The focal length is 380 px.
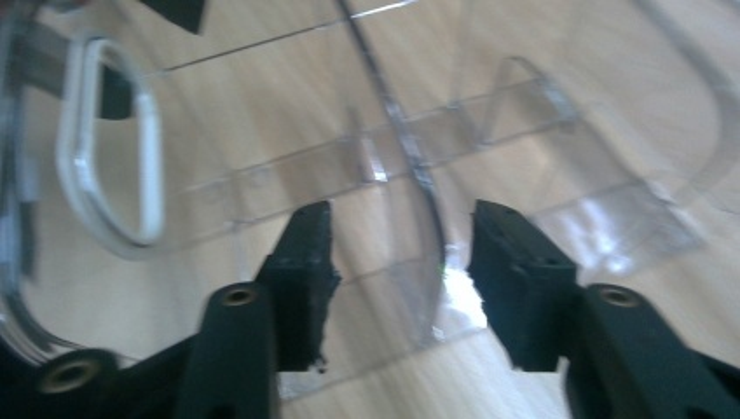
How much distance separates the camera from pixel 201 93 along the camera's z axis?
0.294 meters

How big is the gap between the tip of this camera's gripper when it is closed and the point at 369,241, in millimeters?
106

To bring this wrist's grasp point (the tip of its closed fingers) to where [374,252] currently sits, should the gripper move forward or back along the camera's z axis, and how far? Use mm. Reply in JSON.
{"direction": "forward", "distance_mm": 102}

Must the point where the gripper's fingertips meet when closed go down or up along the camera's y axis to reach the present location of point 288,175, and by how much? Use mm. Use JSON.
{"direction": "up", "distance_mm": 28}

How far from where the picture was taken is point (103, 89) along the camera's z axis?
5.17 inches

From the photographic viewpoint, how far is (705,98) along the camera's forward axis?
0.809ft

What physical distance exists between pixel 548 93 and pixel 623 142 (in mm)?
58

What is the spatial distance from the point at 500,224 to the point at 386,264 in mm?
128

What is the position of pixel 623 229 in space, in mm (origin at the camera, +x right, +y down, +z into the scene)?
(140, 11, 207)

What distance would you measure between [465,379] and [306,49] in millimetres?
266

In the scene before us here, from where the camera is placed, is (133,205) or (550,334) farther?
(133,205)

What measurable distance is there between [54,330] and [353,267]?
0.168 metres

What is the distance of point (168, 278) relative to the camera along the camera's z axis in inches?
8.56

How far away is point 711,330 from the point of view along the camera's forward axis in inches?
7.02

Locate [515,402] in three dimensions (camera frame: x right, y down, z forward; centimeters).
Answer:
(6.6, 8.8, 17.1)

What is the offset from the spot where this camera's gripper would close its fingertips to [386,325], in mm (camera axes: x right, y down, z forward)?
(0, 53, 81)

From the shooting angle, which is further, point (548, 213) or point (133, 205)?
point (133, 205)

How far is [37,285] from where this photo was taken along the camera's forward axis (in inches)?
8.77

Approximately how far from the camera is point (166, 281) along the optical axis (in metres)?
0.216

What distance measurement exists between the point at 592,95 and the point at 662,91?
0.045m

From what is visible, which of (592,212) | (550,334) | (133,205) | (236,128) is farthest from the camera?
(236,128)

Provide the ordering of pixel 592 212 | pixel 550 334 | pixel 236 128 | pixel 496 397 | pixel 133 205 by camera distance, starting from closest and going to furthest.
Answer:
pixel 550 334 < pixel 496 397 < pixel 592 212 < pixel 133 205 < pixel 236 128

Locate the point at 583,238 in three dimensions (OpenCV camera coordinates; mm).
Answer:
(117, 16, 207)

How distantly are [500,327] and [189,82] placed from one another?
1.007 feet

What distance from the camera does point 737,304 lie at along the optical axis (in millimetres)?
183

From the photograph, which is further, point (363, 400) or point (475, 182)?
point (475, 182)

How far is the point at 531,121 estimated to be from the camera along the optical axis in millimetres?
250
